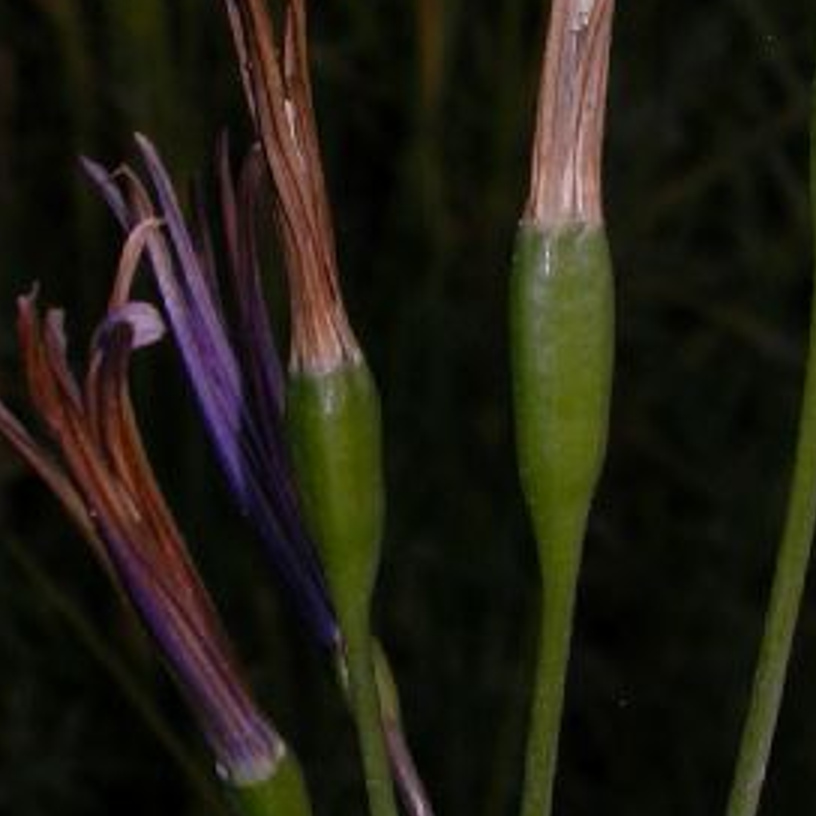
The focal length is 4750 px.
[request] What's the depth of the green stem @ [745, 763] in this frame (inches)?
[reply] 9.2 in, roughly.
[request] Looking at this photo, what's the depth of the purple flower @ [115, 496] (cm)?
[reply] 23.8 cm, roughly.
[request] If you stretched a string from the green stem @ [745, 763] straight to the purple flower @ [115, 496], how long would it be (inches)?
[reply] Roughly 1.3 in in a straight line.
